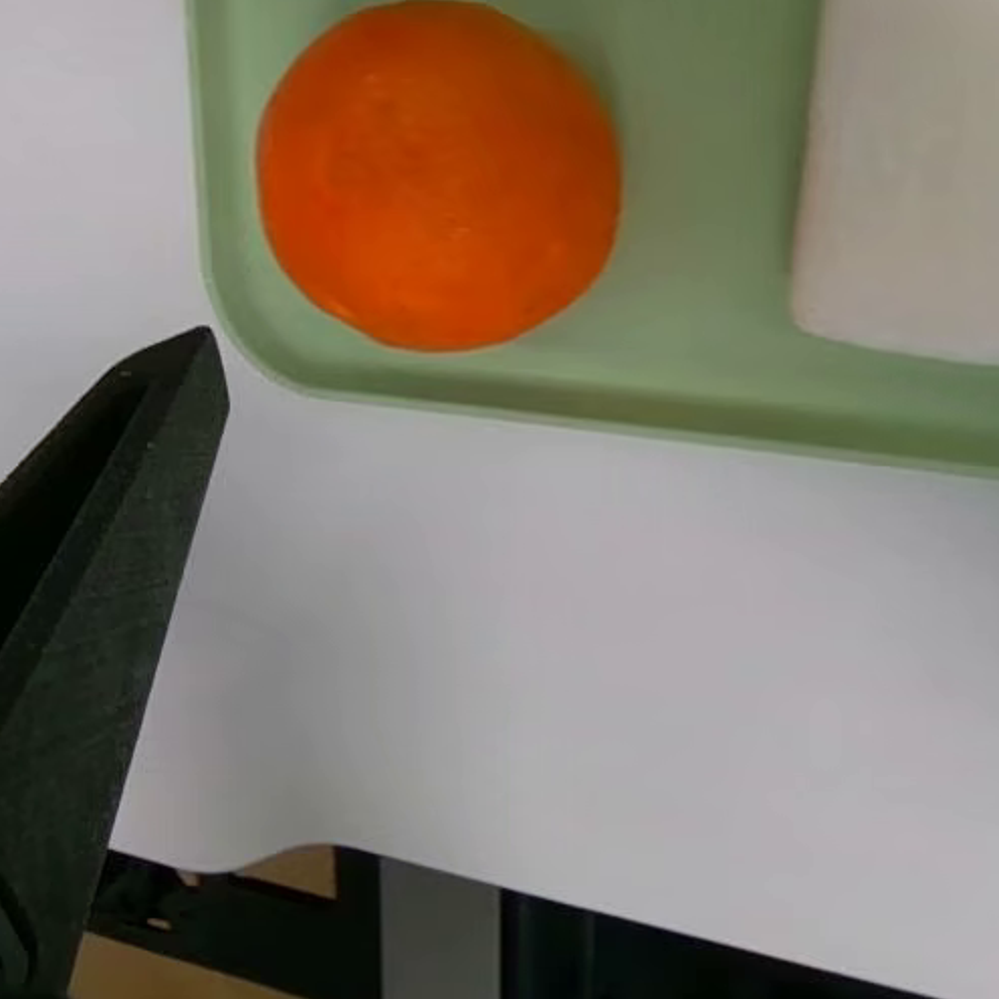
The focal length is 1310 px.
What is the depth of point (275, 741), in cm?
39.0
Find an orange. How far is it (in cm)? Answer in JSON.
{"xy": [432, 122], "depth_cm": 24.3}
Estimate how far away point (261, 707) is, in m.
0.389
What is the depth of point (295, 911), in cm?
54.9
